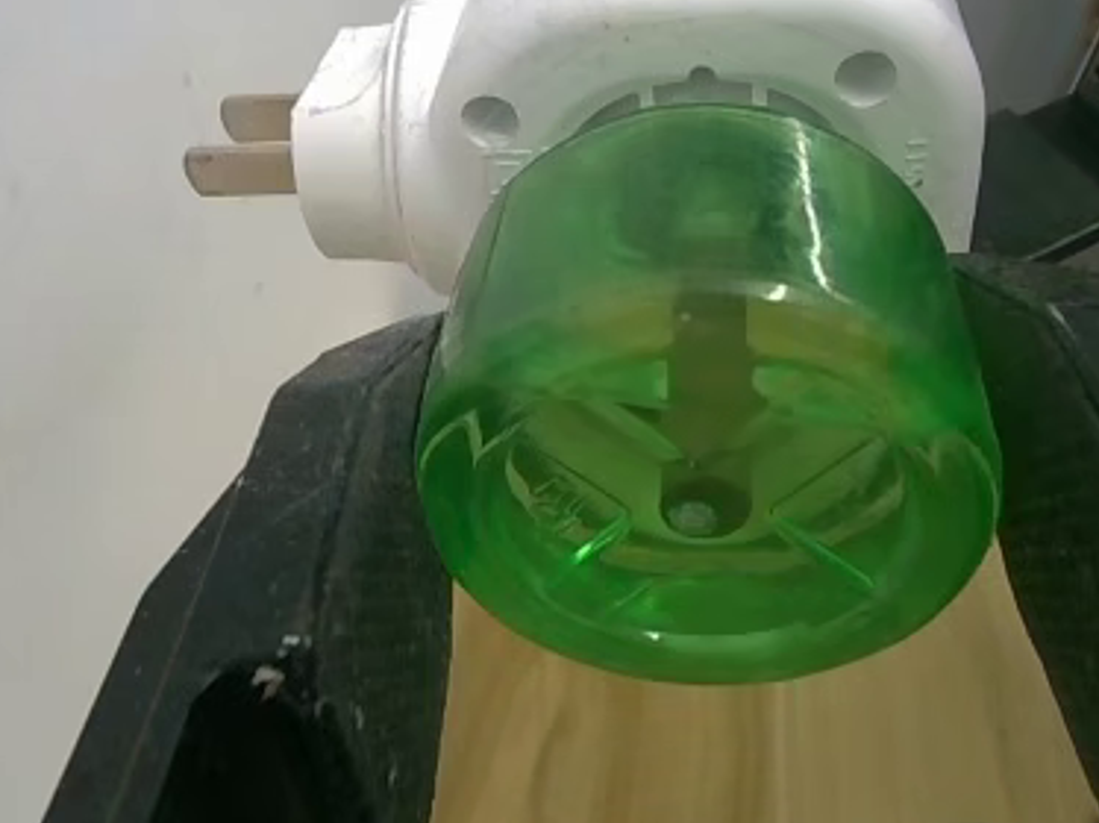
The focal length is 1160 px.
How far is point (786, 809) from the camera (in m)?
0.324
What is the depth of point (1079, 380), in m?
0.076
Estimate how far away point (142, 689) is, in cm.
6.2
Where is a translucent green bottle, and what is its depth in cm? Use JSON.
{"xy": [706, 448], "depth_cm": 8.2}
